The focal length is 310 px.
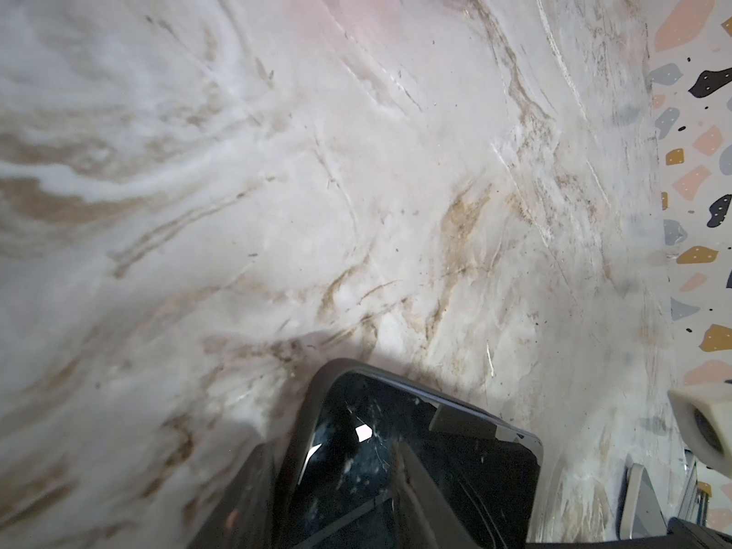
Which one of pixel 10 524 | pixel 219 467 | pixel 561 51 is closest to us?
pixel 10 524

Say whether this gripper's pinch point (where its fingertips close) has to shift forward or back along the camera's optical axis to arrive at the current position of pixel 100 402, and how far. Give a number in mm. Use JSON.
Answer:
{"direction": "back", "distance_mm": 23}

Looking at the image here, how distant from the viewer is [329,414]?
0.097 metres

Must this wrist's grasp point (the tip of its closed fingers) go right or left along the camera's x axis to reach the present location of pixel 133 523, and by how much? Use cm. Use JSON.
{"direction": "left", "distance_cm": 4.8}

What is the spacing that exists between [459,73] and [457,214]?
0.073 m

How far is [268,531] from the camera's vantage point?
0.079 meters

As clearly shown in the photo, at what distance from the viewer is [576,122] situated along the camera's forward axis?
29.0 centimetres

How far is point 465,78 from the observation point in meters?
0.182

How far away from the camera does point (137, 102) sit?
0.078 metres

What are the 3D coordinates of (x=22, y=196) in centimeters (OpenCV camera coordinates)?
(-7.7, -1.6, 6.2)

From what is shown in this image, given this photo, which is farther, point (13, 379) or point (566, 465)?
point (566, 465)

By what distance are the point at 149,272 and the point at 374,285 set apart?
7.9cm

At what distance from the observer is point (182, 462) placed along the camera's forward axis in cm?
7.8

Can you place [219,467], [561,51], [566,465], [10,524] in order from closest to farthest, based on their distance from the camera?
[10,524], [219,467], [566,465], [561,51]

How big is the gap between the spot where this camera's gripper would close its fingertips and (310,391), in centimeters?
2.3

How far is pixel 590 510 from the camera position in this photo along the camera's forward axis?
0.259m

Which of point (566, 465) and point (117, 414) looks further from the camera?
point (566, 465)

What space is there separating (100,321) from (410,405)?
0.332 ft

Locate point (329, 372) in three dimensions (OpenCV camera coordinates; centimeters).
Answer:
(-1.3, 3.2, 10.3)

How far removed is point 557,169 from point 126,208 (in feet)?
0.920

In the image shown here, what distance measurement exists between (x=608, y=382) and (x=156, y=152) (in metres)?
0.376

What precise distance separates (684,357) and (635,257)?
29.2 centimetres

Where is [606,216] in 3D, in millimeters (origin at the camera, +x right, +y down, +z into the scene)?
(230, -51, 328)

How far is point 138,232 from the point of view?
7.6 centimetres

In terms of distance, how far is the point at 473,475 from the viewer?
13.9cm

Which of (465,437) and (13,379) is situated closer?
(13,379)

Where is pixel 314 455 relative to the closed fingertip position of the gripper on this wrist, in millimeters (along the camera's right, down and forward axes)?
(-6, -2, 2)
